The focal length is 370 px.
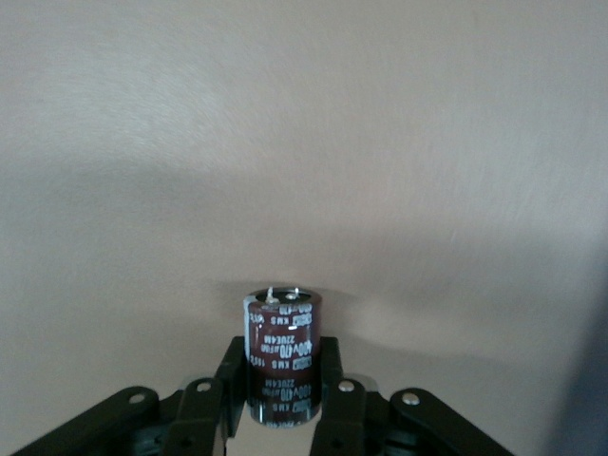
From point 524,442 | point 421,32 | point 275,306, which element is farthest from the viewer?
point 524,442

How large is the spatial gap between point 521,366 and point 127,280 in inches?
7.28

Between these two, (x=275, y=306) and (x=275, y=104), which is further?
(x=275, y=104)

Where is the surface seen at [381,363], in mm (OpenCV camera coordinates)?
(34, 61, 169)

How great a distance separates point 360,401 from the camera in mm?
110

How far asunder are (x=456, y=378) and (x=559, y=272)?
65 mm

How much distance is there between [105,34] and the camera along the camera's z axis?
6.15 inches

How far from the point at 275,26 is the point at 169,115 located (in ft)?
0.19

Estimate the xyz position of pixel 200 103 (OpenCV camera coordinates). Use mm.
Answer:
(-46, -56, 158)

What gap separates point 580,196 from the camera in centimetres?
15.5

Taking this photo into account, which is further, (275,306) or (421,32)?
(421,32)

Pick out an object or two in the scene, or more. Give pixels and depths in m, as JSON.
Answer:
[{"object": "brown electrolytic capacitor", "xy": [283, 337], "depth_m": 0.128}]

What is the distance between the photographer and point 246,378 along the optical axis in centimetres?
14.1

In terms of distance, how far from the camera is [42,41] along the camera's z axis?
158 millimetres

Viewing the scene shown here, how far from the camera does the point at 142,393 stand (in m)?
0.11

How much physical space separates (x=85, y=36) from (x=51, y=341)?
0.464 feet

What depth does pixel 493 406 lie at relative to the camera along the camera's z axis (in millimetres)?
169

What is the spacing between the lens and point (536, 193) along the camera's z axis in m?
0.16
